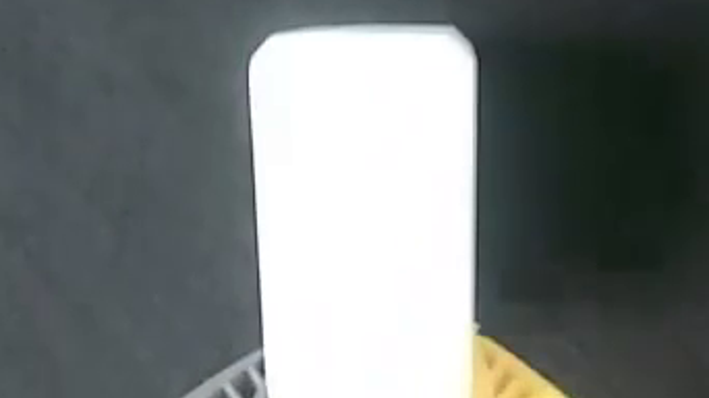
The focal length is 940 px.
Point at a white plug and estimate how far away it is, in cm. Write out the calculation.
Position in the image: (361, 239)
Edge pixels: (262, 281), (473, 281)
Apparent span = 473 - 262 = 211 px
Physical span ≈ 2.2 cm
Distance from the camera = focal length × physical span / apparent span = 940 × 2.2 / 211 = 9.8 cm
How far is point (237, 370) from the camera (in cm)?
11.5
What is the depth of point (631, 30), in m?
0.123
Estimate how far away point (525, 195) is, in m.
0.131
